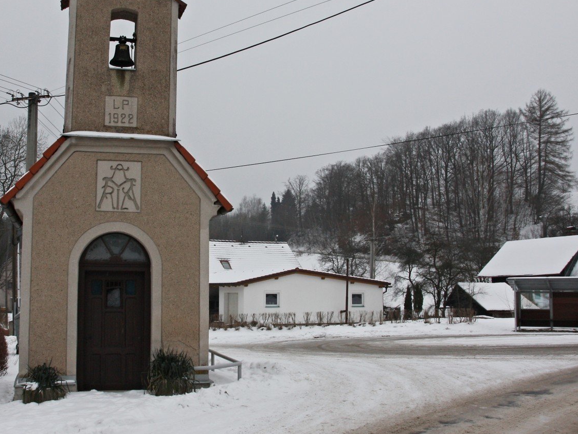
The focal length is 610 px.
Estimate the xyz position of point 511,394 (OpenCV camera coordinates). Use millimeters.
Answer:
(3730, 3016, 10890)

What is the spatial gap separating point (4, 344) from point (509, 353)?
1349 cm

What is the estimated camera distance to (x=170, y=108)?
11047mm

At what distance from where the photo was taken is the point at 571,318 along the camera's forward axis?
2723 centimetres

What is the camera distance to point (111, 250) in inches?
406

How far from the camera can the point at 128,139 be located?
10.4m

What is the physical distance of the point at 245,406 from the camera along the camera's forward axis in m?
9.35

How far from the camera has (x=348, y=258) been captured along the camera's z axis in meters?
48.8

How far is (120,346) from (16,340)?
14.1 metres

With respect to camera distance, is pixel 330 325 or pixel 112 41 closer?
pixel 112 41

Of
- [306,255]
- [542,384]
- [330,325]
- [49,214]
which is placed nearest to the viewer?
[49,214]

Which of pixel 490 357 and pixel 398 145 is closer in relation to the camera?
pixel 490 357

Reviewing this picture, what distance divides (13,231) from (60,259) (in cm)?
1036

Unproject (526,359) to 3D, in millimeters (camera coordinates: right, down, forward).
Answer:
(5803, 3536, 15914)

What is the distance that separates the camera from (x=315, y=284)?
38958mm

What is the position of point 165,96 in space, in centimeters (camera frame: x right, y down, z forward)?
(-228, -223, 1102)

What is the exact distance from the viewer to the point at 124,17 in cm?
1127

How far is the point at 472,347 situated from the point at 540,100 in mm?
52813

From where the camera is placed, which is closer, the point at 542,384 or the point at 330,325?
the point at 542,384

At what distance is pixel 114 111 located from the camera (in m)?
10.6

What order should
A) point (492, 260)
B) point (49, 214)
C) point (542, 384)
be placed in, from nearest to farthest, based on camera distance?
point (49, 214), point (542, 384), point (492, 260)

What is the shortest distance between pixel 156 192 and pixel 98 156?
3.92 ft

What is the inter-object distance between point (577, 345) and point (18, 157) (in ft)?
114
